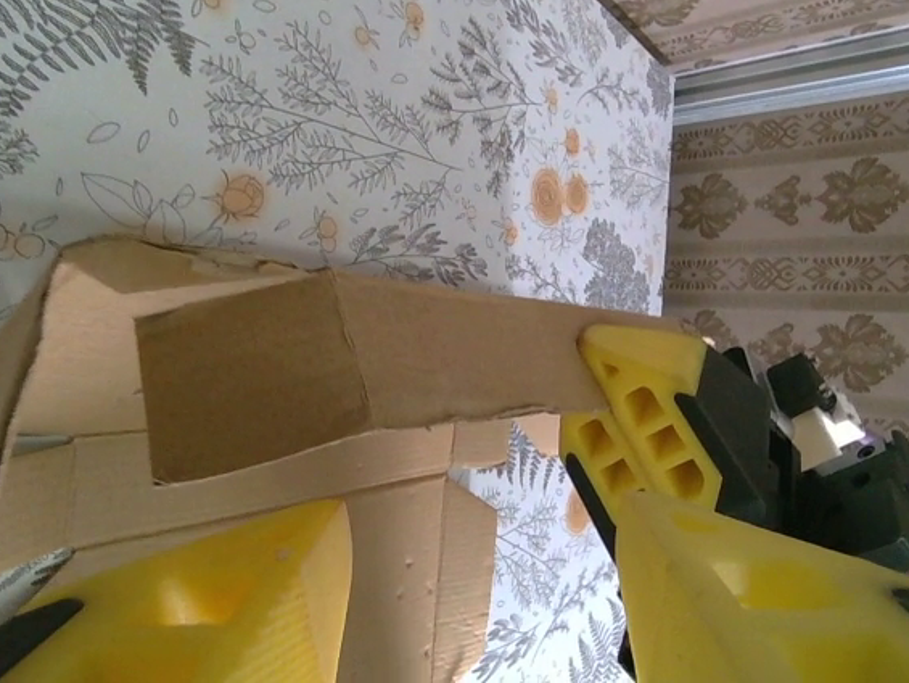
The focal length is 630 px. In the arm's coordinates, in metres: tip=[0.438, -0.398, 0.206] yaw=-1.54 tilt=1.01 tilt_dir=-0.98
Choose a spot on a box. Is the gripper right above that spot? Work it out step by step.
Box: at (222, 389)
Where the gripper would land: (61, 421)
Gap right in the image ≈ -0.012 m, after correcting for the viewing angle (in raw pixels, the point is right of the landing spot)
Gap up in the image ≈ 0.018 m
Image right, in the arm's axes = (cos(yaw), sin(yaw)) = (cos(-1.54), sin(-1.54)) = (0.031, -1.000)
Image up, in the arm's axes = (-sin(yaw), cos(yaw)) = (1.000, 0.031)
Move = gap right * image right + gap up * image up = -0.012 * (0.031, -1.000) + 0.018 * (1.000, 0.031) = (0.018, 0.013) m
New position = tip + move = (0.438, -0.398) + (0.018, 0.013) = (0.456, -0.385) m
Distance to move = sqrt(0.018^2 + 0.013^2) = 0.022 m
Lined up (within 0.02 m)? 0.022 >= 0.02, so no
